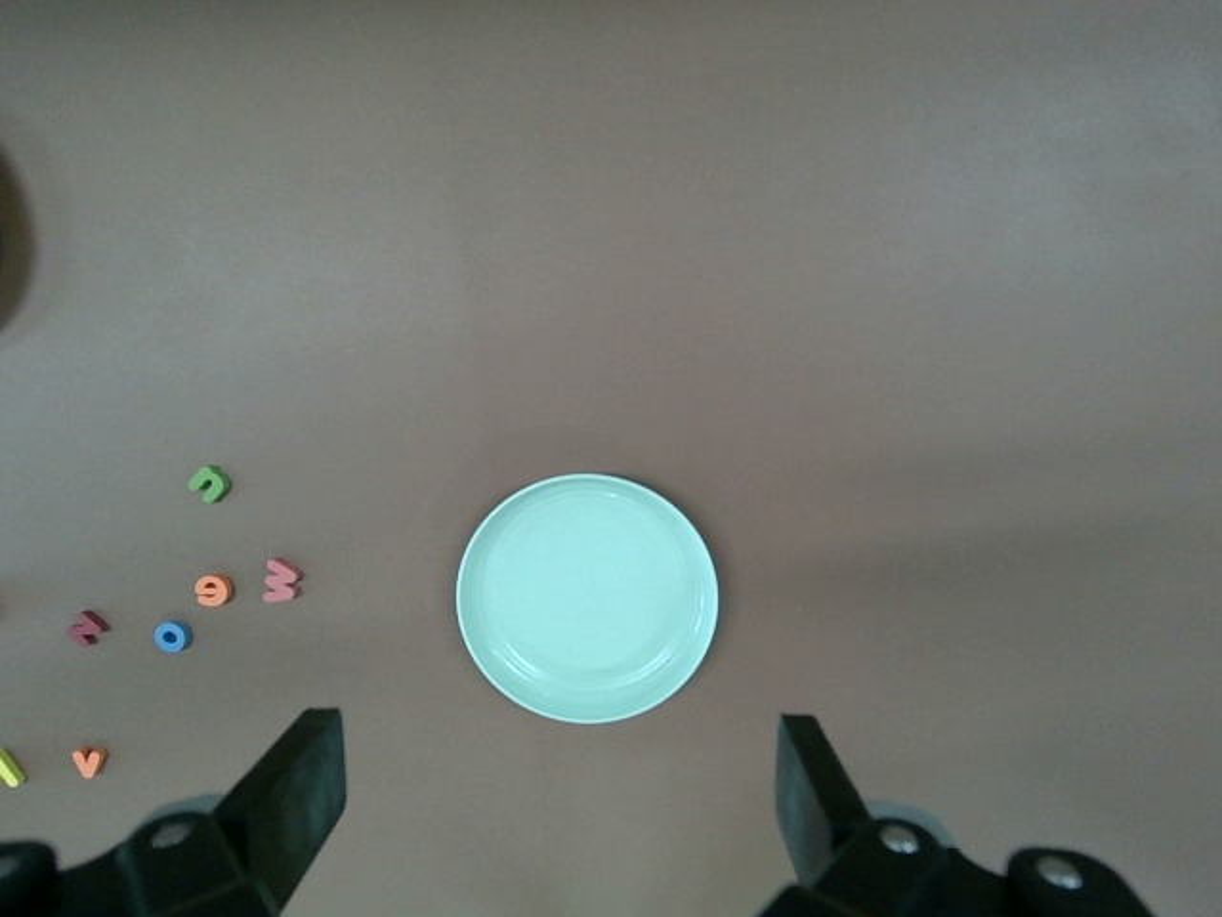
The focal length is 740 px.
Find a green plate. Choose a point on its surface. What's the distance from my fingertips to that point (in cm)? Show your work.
Where the fingertips would meet: at (567, 730), depth ≈ 16.4 cm
Green plate: at (589, 598), depth ≈ 57.6 cm
Forward = object depth − fingertip depth = 57.6 − 16.4 = 41.2 cm
Right of the fingertips ≈ -1.0 cm
Down from the fingertips ≈ 4.7 cm
Total distance = √(forward² + right² + down²) = √(41.2² + (-1.0)² + 4.7²) = 41.5 cm
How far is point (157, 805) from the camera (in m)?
0.620
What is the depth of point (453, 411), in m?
0.561
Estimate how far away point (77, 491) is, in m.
0.578
